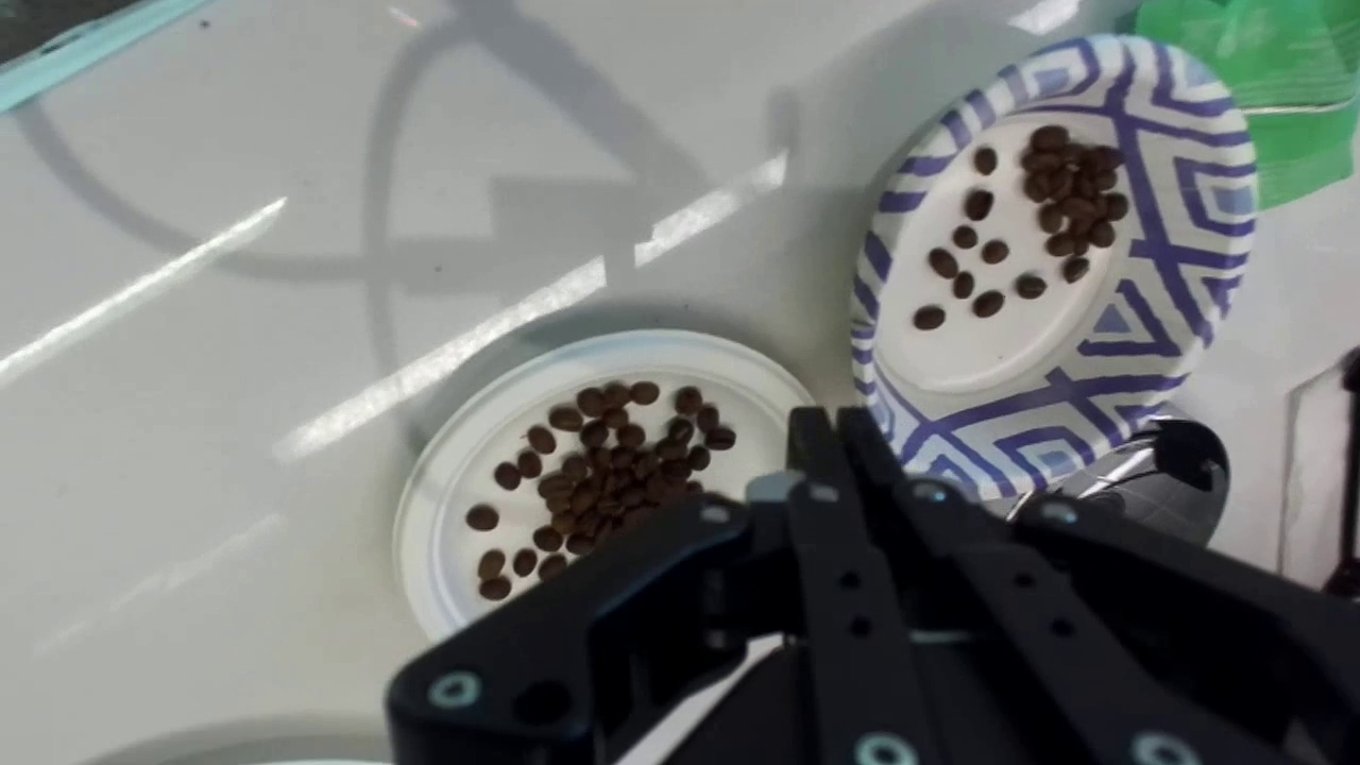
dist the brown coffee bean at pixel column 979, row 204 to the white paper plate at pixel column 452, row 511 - 19.4 centimeters.
